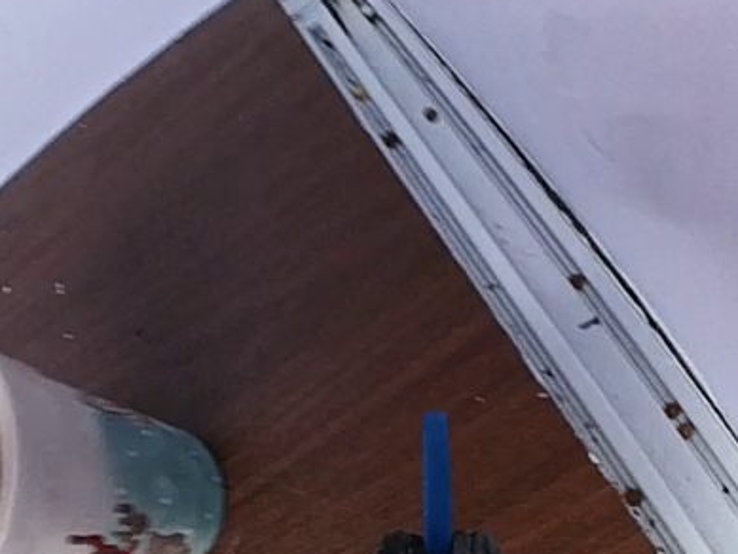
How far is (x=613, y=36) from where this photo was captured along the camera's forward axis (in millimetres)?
141

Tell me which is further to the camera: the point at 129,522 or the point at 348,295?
the point at 348,295

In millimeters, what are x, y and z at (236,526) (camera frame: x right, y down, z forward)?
(-64, 119, 288)

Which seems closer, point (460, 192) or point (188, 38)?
point (460, 192)

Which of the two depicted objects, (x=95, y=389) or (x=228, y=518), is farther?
(x=95, y=389)

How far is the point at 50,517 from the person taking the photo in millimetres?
184

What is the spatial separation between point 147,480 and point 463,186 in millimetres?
223

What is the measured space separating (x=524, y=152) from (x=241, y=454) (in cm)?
21.2

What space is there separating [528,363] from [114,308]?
23.7cm

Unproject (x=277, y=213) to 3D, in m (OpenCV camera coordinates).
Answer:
(-0.048, -0.033, 0.337)

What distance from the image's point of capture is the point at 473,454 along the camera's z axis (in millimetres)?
261

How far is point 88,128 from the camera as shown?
1.402 feet

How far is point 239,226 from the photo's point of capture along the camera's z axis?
344mm

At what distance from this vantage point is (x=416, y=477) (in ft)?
0.875

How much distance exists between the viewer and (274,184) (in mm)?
344

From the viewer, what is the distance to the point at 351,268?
31.0 centimetres

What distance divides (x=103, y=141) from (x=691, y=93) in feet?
1.284
